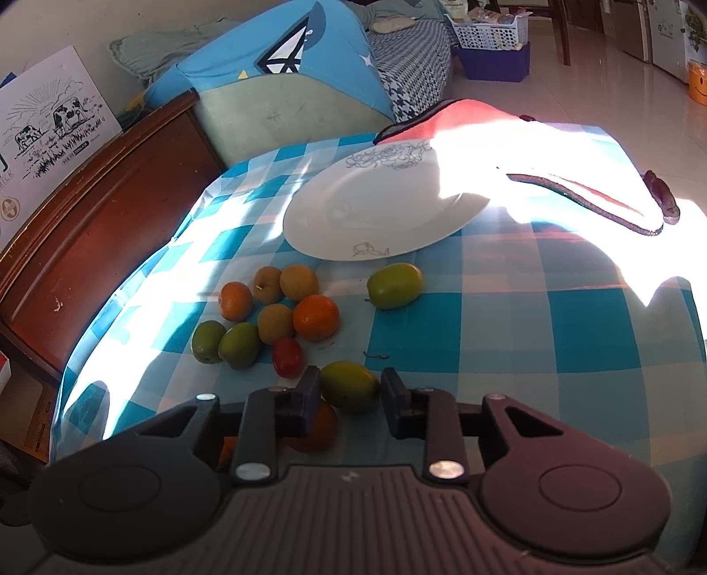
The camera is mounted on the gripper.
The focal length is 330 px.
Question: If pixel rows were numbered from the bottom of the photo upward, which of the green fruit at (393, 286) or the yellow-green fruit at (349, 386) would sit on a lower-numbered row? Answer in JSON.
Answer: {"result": "the yellow-green fruit"}

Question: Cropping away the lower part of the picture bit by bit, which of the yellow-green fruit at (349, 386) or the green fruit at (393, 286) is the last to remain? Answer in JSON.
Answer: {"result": "the green fruit"}

